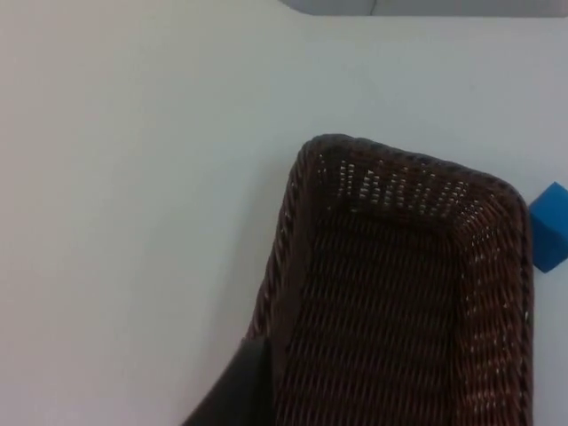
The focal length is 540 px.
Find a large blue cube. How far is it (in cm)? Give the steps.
Location: (549, 225)
Opposite edges: (548, 185), (548, 271)
Apparent span = 271 − 185 = 86 px
True span ≈ 7.5 cm
Depth = focal length × true span / apparent span = 540 × 7.5 / 86 = 47.1 cm
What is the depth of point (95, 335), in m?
0.402
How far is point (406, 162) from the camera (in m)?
0.452
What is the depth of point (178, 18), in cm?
57.4
